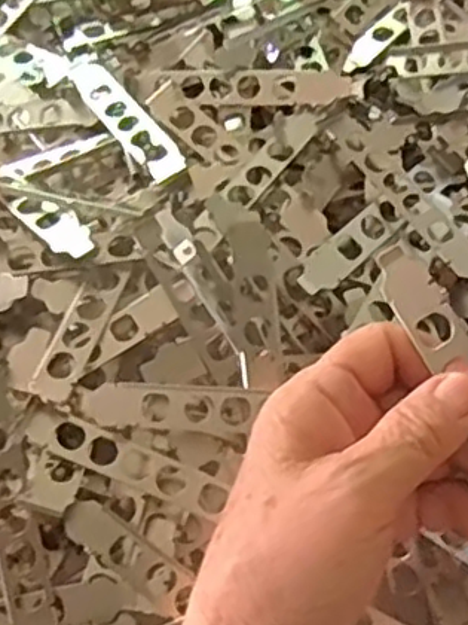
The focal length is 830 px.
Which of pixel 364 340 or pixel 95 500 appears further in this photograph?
pixel 95 500

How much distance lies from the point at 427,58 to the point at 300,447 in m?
0.28

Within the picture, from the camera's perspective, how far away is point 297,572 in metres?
0.25

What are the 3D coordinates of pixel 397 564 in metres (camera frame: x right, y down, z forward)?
(0.070, 0.108, 0.346)

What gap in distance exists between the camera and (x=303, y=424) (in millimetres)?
279

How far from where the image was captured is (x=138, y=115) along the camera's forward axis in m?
0.43

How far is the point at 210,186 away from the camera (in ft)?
1.36

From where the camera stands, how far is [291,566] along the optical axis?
25.4 centimetres

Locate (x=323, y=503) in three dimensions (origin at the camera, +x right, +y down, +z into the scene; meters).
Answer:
(0.028, 0.059, 0.254)

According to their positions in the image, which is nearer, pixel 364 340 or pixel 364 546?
pixel 364 546

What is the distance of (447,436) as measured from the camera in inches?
10.86

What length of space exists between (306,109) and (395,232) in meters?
0.08

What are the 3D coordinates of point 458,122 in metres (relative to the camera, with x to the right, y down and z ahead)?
(0.119, -0.100, 0.439)

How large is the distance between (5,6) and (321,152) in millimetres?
226

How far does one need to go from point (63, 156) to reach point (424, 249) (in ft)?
0.63

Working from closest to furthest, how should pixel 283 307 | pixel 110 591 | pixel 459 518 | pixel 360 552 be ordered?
1. pixel 360 552
2. pixel 459 518
3. pixel 110 591
4. pixel 283 307

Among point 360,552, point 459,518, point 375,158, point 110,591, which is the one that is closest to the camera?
point 360,552

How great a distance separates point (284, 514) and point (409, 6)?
0.34 metres

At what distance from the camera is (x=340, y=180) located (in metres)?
0.43

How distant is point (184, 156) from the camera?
41.9cm

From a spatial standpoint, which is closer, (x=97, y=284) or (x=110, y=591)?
(x=110, y=591)

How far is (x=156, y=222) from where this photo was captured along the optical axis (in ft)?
1.22

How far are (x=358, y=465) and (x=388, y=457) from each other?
1.1 centimetres
